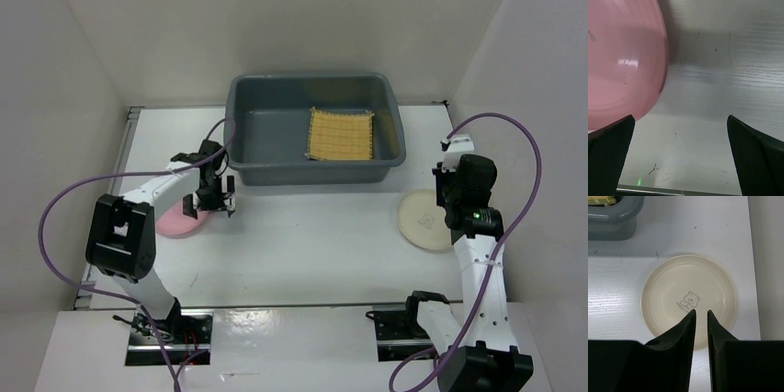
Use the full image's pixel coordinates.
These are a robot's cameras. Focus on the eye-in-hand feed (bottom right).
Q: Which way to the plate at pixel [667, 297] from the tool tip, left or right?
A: left
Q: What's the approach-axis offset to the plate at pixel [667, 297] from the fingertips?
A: ~13.1 centimeters
